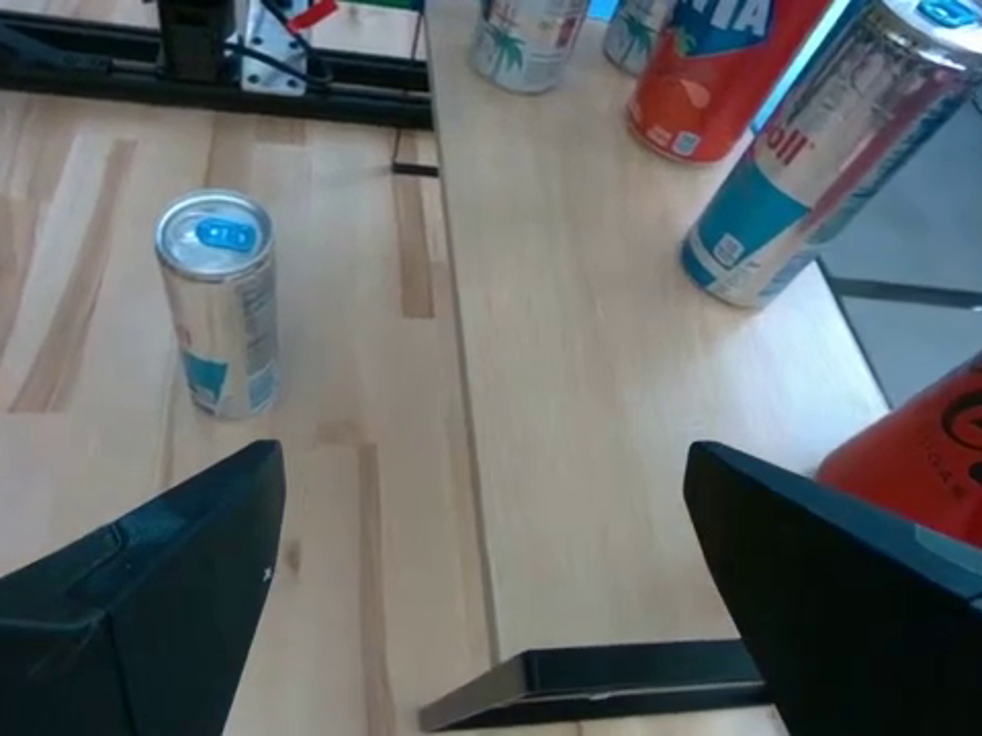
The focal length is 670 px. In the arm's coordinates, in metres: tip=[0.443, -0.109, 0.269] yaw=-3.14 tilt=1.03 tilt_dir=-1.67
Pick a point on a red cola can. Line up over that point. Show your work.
Red cola can: at (978, 461)
Going straight down, the gripper lands: below the picture
Gap right in the picture ≈ 0.158 m
Gap up in the picture ≈ 0.045 m
Picture right, in the arm's axes = (cos(yaw), sin(yaw)) = (cos(-3.14), sin(-3.14)) = (-1.000, -0.002)
Picture up, in the arm's axes = (-sin(yaw), cos(yaw)) = (0.002, -1.000)
Move = gap right · picture right + gap up · picture up = 0.158 · (-1.000, -0.002) + 0.045 · (0.002, -1.000) = (-0.158, -0.045) m
Target = tip + move = (0.443, -0.109) + (-0.158, -0.045) = (0.285, -0.154) m
Distance to move = √((-0.158)² + (-0.045)²) = 0.164 m
Already lined up (within 0.02 m)? 0.164 ≥ 0.02, so no
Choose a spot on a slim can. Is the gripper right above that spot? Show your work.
Slim can: at (213, 227)
Going straight down, the gripper lands: below the picture
Gap right in the picture ≈ -0.095 m
Gap up in the picture ≈ 0.179 m
Picture right, in the arm's axes = (cos(yaw), sin(yaw)) = (cos(-3.14), sin(-3.14)) = (-1.000, -0.002)
Picture up, in the arm's axes = (-sin(yaw), cos(yaw)) = (0.002, -1.000)
Move = gap right · picture right + gap up · picture up = -0.095 · (-1.000, -0.002) + 0.179 · (0.002, -1.000) = (0.095, -0.179) m
Target = tip + move = (0.443, -0.109) + (0.095, -0.179) = (0.538, -0.288) m
Distance to move = √(0.095² + (-0.179)²) = 0.203 m
Lined up (within 0.02 m)? 0.203 ≥ 0.02, so no
